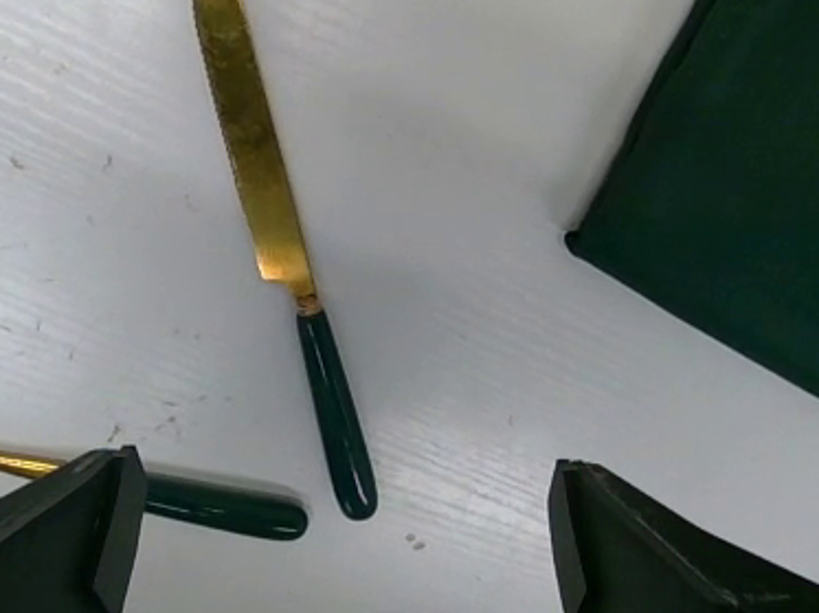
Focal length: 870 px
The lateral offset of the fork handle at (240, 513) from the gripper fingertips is 4 cm left.
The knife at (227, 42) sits 15 cm from the gripper's fingertips.
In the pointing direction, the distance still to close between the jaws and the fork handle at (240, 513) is 7 cm.
